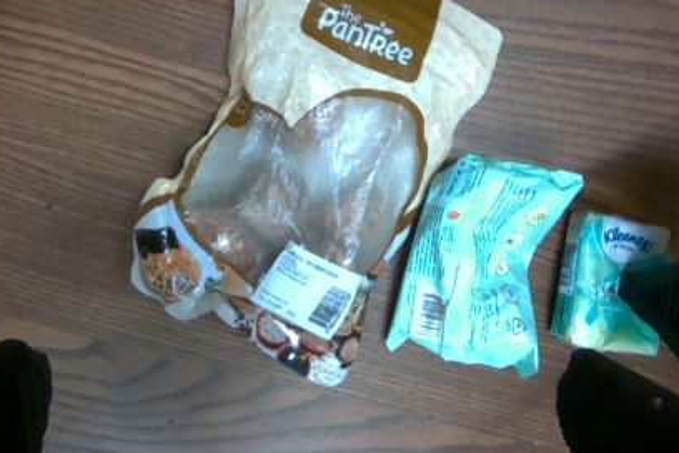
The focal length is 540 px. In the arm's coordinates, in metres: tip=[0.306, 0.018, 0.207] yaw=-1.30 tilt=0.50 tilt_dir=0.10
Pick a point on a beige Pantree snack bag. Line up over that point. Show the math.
Beige Pantree snack bag: at (270, 230)
Going straight down, the gripper lands at: (263, 260)
Offset right in the picture ≈ 0.003 m
Offset up in the picture ≈ 0.016 m
Picture right, in the arm's axes = (cos(yaw), sin(yaw)) = (cos(-1.30), sin(-1.30)) = (0.267, -0.964)
Picture up, in the arm's axes = (-sin(yaw), cos(yaw)) = (0.964, 0.267)
Move = offset right × picture right + offset up × picture up = 0.003 × (0.267, -0.964) + 0.016 × (0.964, 0.267) = (0.016, 0.001) m
Goal = tip + move = (0.306, 0.018) + (0.016, 0.001) = (0.322, 0.019) m
Length of the move = √(0.016² + 0.001²) = 0.016 m
Already lined up (within 0.02 m)? 0.016 < 0.02, so yes
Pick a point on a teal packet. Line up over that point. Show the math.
Teal packet: at (495, 205)
Going straight down, the gripper lands at: (263, 260)
Offset right in the picture ≈ 0.122 m
Offset up in the picture ≈ 0.031 m
Picture right, in the arm's axes = (cos(yaw), sin(yaw)) = (cos(-1.30), sin(-1.30)) = (0.267, -0.964)
Picture up, in the arm's axes = (-sin(yaw), cos(yaw)) = (0.964, 0.267)
Move = offset right × picture right + offset up × picture up = 0.122 × (0.267, -0.964) + 0.031 × (0.964, 0.267) = (0.062, -0.109) m
Goal = tip + move = (0.306, 0.018) + (0.062, -0.109) = (0.368, -0.091) m
Length of the move = √(0.062² + (-0.109)²) = 0.125 m
Already lined up (within 0.02 m)? 0.125 ≥ 0.02, so no
